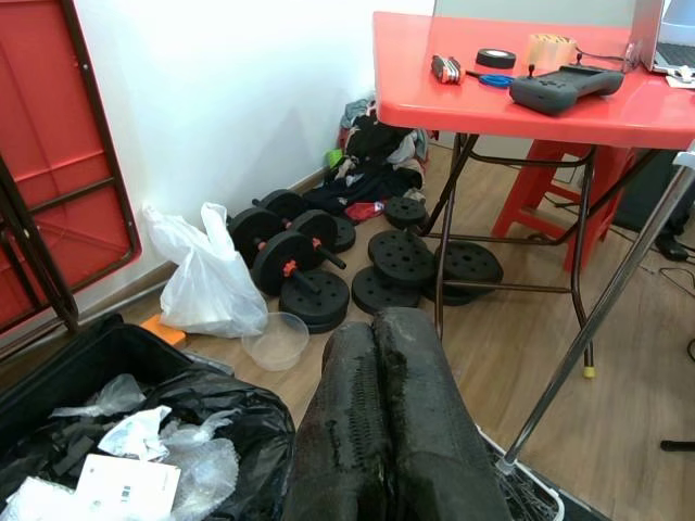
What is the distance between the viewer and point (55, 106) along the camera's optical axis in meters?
0.752

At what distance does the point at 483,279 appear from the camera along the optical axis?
3.907 ft

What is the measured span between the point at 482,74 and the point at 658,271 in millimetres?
1127

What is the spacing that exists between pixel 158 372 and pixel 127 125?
1.722 ft

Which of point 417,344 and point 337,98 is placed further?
point 337,98

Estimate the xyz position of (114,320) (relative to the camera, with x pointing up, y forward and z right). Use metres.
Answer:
(-0.105, 0.736, -0.396)

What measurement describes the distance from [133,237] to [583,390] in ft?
3.623

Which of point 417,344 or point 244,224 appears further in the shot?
point 244,224

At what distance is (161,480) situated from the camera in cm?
63.1

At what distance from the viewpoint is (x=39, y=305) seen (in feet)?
2.718

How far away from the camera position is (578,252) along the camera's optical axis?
1129 millimetres

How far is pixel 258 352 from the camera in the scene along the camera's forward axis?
1.029 meters

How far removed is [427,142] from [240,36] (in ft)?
3.033

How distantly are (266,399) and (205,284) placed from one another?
39.5cm

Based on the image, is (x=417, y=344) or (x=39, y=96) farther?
(x=39, y=96)

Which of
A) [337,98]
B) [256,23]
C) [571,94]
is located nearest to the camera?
[571,94]

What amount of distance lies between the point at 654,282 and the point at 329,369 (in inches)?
64.26

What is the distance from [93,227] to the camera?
0.892m

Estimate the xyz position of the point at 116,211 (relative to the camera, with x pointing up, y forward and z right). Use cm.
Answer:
(10.0, 92.3, -49.1)

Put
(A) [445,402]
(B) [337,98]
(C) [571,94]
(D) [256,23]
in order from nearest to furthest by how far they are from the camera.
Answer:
1. (A) [445,402]
2. (C) [571,94]
3. (D) [256,23]
4. (B) [337,98]

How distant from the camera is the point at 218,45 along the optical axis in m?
1.050

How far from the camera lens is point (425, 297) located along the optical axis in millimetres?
1226

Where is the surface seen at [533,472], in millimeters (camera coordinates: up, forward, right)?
(-430, 874, 369)
